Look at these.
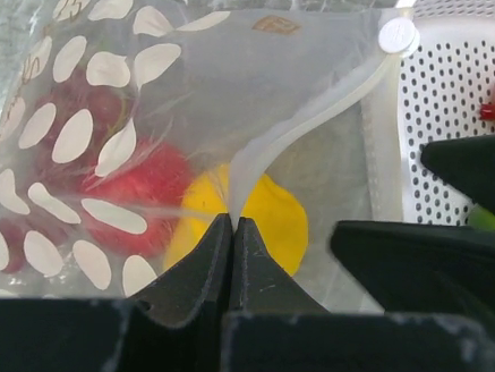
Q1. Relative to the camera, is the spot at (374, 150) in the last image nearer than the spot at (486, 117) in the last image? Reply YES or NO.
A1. YES

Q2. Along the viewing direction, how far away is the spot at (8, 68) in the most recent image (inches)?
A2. 12.2in

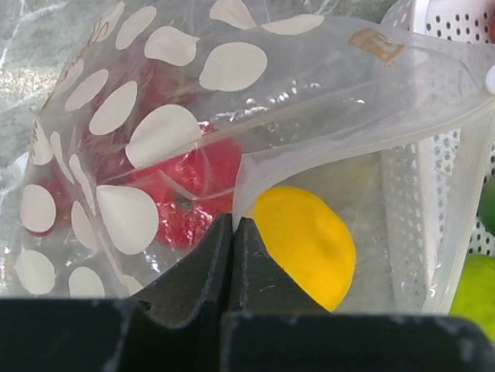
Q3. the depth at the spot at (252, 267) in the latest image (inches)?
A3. 3.9in

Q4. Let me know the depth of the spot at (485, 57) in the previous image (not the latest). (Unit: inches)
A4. 16.6in

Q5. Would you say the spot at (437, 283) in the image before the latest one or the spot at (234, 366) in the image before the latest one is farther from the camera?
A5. the spot at (437, 283) in the image before the latest one

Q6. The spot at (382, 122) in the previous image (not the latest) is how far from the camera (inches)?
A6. 12.6in

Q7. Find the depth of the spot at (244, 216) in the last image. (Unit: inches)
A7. 5.6in

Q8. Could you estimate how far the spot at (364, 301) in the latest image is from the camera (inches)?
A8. 15.4in

